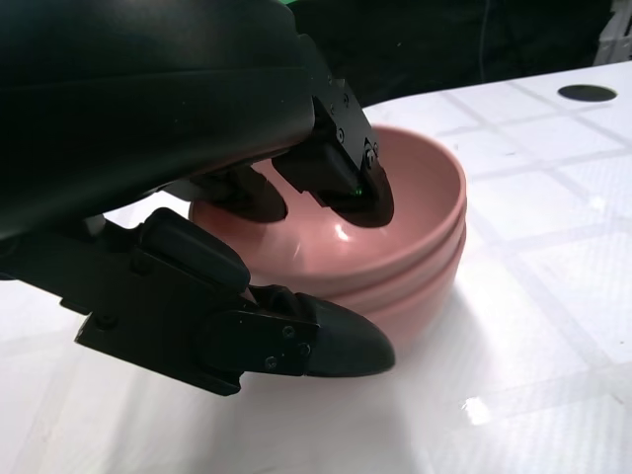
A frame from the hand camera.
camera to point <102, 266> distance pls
About 7.6 cm.

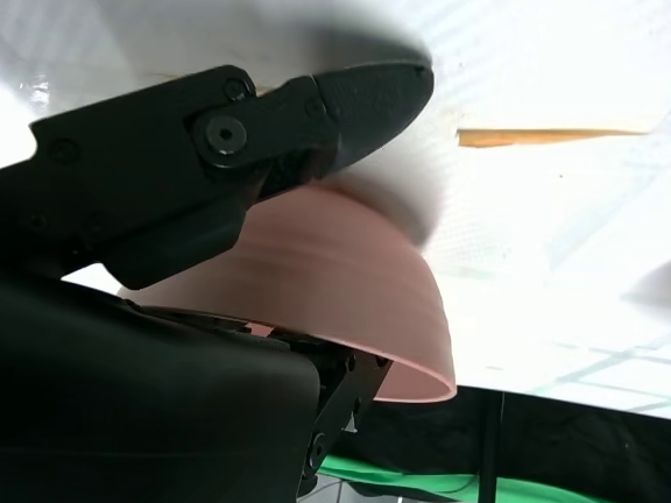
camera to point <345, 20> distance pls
About 10.3 cm.

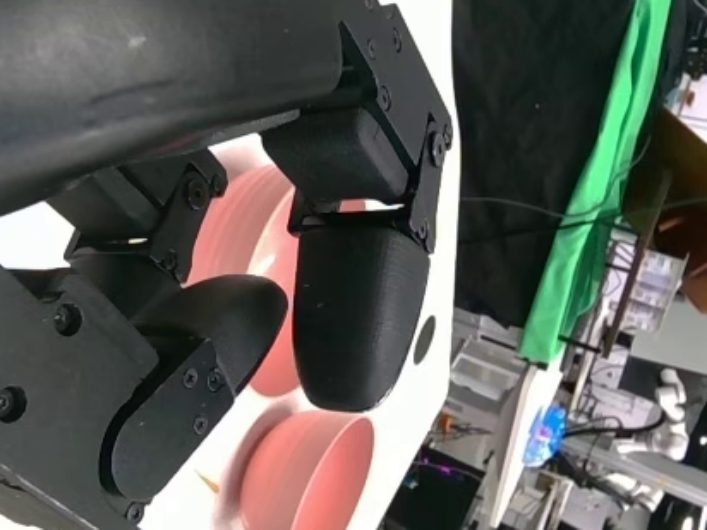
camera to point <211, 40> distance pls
About 7.8 cm.

